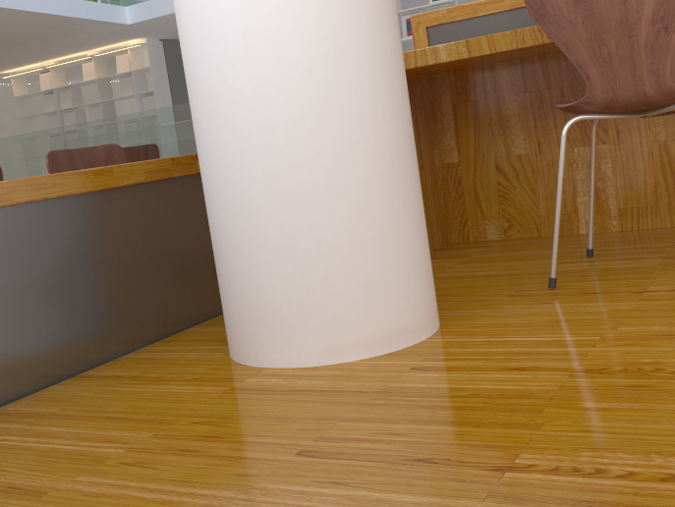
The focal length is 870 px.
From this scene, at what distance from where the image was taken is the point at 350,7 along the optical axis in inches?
59.8

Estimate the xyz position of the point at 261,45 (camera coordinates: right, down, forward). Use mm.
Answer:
(-131, -360, 1497)

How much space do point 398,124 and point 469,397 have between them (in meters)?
0.56

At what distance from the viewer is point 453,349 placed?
155 cm

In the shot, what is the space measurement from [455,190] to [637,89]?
107 centimetres

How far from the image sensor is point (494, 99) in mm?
2722

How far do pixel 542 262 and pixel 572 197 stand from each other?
47cm

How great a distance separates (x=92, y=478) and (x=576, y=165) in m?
1.90

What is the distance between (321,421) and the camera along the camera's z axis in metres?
1.27

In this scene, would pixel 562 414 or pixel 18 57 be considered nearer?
pixel 562 414

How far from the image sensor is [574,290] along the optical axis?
6.21 feet

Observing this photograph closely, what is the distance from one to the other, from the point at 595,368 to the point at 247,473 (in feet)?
1.84

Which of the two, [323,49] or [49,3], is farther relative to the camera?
[49,3]

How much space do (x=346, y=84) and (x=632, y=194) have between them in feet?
4.47

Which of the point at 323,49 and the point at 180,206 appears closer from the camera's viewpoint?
the point at 323,49

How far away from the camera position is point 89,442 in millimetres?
1317

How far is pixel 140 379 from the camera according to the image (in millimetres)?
1657

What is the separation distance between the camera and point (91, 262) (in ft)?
6.02

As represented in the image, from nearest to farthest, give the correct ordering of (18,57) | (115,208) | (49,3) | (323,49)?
(323,49)
(115,208)
(49,3)
(18,57)

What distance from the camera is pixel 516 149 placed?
272cm

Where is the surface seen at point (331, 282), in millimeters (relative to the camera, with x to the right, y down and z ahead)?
(-11, 51, 1549)

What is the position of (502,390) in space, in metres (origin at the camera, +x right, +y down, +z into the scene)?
(0.24, 0.20, 1.29)

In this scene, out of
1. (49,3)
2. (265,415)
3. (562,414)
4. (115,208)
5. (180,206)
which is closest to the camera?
(562,414)
